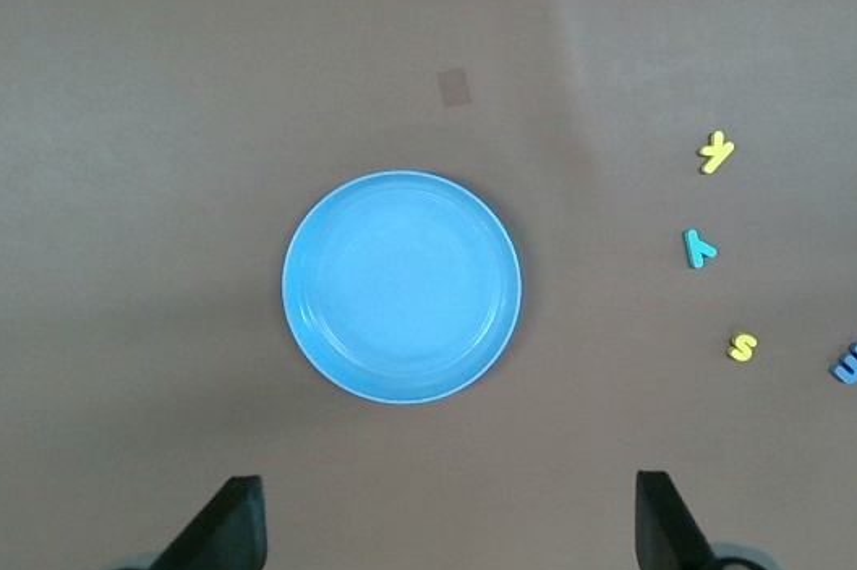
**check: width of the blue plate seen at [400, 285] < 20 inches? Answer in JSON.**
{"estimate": true}

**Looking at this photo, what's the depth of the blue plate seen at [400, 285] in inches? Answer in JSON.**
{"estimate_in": 21.4}

